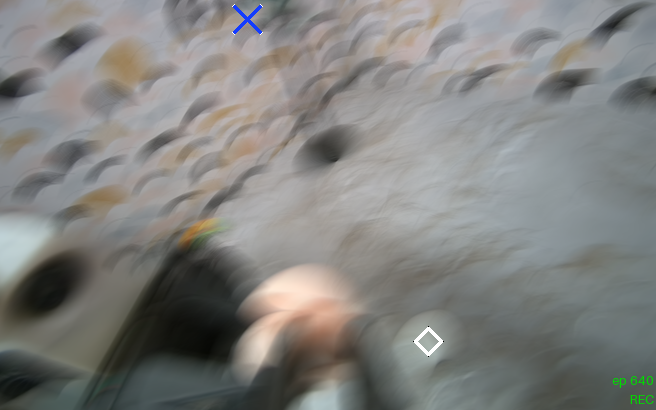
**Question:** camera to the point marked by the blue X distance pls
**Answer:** Roughly 53.3 centimeters

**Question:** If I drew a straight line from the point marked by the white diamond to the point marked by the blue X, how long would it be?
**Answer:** Roughly 68.0 centimeters

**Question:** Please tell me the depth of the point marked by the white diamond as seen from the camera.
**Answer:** Roughly 27.4 centimeters

